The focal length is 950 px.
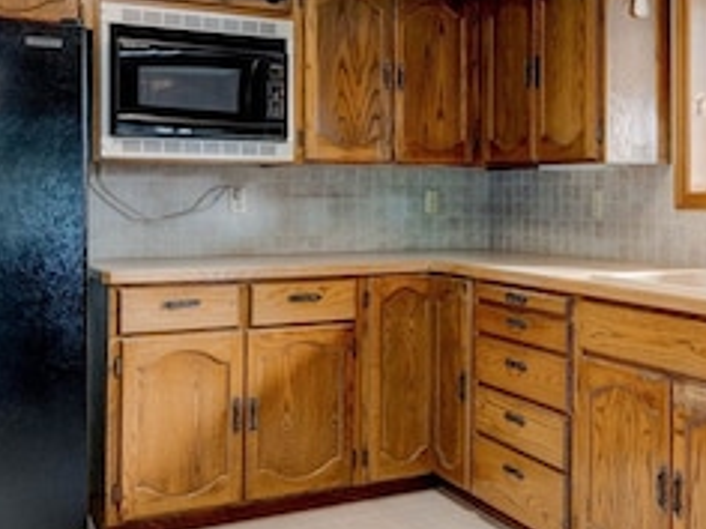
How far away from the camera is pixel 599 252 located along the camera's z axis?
382 cm

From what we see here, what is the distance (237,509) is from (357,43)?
187 centimetres

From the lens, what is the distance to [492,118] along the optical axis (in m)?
4.04

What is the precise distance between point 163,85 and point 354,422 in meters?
1.44

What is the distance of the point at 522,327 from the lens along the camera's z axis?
323 cm

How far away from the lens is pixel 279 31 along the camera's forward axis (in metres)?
3.81

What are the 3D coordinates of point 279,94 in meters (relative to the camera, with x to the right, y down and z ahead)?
(-0.27, -0.68, 3.78)

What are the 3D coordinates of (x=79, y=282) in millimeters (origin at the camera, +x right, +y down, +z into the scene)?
(-825, 43, 3144)

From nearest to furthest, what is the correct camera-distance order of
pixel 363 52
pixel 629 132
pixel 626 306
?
pixel 626 306 < pixel 629 132 < pixel 363 52

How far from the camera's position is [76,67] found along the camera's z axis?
3094 millimetres

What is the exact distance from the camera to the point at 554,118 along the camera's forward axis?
3577 millimetres

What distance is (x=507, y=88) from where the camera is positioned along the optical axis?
392cm

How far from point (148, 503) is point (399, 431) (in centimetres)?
93

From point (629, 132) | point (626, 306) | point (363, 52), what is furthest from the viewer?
point (363, 52)

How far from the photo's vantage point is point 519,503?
3280mm

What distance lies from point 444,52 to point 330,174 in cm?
74

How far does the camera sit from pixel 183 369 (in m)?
3.45

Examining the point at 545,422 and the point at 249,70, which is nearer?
the point at 545,422

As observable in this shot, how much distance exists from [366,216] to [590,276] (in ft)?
5.32

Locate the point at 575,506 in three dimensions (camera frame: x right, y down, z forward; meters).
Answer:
(0.70, 0.75, 2.97)

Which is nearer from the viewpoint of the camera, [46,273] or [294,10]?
[46,273]

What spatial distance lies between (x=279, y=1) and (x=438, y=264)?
1.23 m

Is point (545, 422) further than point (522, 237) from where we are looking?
No
